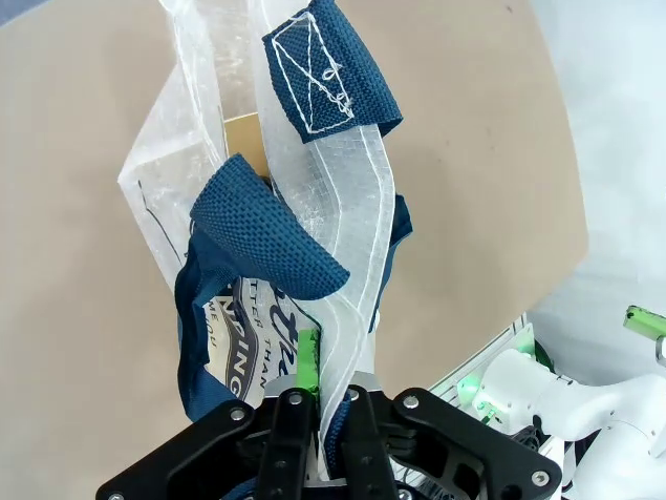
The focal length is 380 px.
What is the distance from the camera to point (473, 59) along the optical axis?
1.485 feet

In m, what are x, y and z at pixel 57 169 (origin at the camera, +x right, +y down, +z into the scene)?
(-0.252, -0.076, 0.277)

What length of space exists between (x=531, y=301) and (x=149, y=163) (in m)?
0.569

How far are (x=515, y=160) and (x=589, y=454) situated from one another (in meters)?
0.500

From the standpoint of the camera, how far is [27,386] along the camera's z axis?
277 mm

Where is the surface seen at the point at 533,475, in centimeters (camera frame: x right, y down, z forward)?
(4.7, 5.3, 6.9)

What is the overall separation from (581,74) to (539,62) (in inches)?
5.47

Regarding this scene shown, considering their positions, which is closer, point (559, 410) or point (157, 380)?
point (157, 380)

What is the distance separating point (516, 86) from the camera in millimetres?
493

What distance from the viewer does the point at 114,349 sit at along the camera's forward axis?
12.46 inches

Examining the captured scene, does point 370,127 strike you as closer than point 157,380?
Yes

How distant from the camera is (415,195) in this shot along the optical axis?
1.424 feet

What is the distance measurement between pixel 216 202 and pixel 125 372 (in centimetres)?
30.1

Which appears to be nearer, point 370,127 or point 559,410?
point 370,127

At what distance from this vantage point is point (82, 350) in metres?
0.303

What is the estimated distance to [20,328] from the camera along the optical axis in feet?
0.894

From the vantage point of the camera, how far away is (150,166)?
31.3 cm
